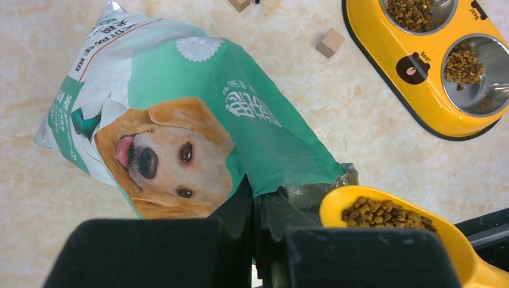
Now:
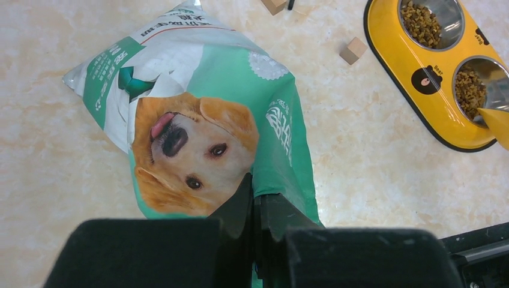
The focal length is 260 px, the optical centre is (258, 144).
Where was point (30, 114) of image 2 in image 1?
[5, 149]
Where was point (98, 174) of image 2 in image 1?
[80, 200]
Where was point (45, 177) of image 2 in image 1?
[31, 208]
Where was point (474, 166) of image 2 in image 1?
[467, 155]
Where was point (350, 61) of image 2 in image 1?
[327, 55]
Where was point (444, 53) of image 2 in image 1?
[432, 35]
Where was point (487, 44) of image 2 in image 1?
[484, 18]
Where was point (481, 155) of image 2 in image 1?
[476, 141]
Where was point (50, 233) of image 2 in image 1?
[43, 259]
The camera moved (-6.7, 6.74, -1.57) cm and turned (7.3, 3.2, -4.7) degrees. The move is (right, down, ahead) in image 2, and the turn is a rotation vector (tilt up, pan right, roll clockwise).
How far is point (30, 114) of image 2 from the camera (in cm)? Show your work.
Same point in image 1: (5, 149)
Lens distortion: small
With the camera's turn undone = (5, 149) rotated by (-7.3, -3.2, 4.7) degrees = (-27, 161)
Parallax in x = -27 - 30 = -57 px
Pixels from centre = -27 - 258 = -285 px
Depth = (focal length * move right - pixels from centre * move ahead) / parallax = (260 * (-6.7) - (-285) * (-1.57)) / (-57) = (-1742 - 447.45) / (-57) = -2189.45 / (-57) = 38.4 cm
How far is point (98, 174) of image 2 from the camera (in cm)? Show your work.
Same point in image 1: (80, 200)
Lens distortion: small
With the camera's turn undone = (80, 200) rotated by (-7.3, -3.2, 4.7) degrees = (45, 222)
Parallax in x = 45 - 98 = -53 px
Pixels from centre = 45 - 258 = -213 px
Depth = (focal length * move right - pixels from centre * move ahead) / parallax = (260 * (-6.7) - (-213) * (-1.57)) / (-53) = (-1742 - 334.41) / (-53) = -2076.41 / (-53) = 39.2 cm
